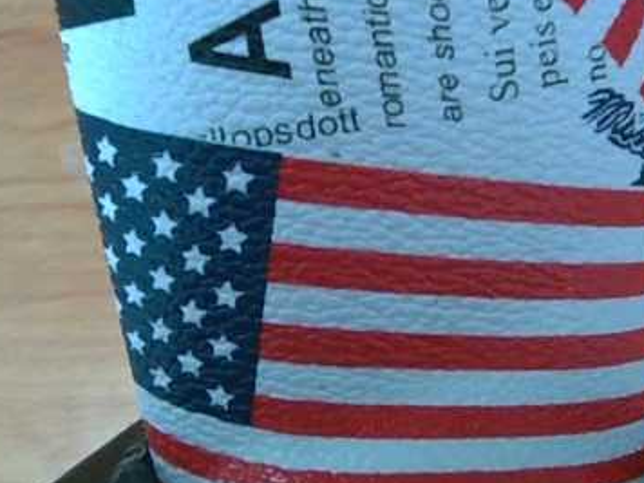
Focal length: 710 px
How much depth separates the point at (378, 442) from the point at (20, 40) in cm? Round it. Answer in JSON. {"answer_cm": 5}
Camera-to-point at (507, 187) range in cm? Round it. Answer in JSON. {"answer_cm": 6}
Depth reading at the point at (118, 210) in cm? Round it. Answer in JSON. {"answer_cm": 7}
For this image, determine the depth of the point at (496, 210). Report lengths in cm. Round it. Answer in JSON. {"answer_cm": 6}
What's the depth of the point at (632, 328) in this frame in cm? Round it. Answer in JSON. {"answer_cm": 7}
